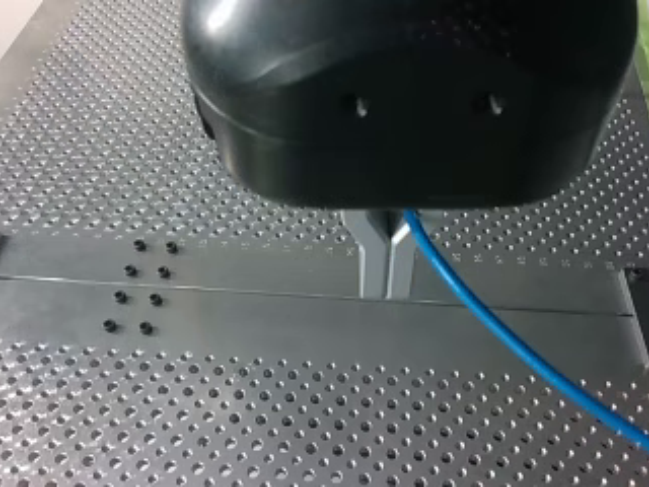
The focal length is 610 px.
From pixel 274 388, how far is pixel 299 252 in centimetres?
14.2

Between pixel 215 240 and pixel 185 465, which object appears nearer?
pixel 185 465

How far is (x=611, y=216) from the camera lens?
60.7 centimetres

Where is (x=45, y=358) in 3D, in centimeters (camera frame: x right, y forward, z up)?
(-22.5, 50.3, -9.3)

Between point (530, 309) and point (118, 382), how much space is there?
0.349 meters

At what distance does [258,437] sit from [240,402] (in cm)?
3.2

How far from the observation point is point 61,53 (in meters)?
0.795

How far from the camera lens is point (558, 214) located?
0.610 m

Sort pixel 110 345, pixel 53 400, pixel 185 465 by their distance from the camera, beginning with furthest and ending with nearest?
pixel 110 345, pixel 53 400, pixel 185 465

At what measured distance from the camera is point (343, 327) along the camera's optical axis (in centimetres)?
52.2

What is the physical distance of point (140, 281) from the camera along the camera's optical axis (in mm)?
556

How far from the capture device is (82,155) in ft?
2.191

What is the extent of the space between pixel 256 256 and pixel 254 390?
0.138 metres

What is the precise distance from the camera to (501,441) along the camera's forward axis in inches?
17.89

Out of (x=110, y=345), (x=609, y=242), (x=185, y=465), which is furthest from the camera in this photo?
(x=609, y=242)

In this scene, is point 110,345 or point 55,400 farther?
point 110,345

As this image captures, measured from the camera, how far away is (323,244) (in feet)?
1.915

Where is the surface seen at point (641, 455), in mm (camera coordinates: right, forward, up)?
(234, 446, -156)

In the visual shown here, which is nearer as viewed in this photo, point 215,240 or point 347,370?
point 347,370

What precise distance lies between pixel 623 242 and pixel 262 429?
0.381 metres

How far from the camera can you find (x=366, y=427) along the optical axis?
462mm

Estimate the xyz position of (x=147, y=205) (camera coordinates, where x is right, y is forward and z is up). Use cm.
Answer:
(-17.6, 61.8, 3.7)

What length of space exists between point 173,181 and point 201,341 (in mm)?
202
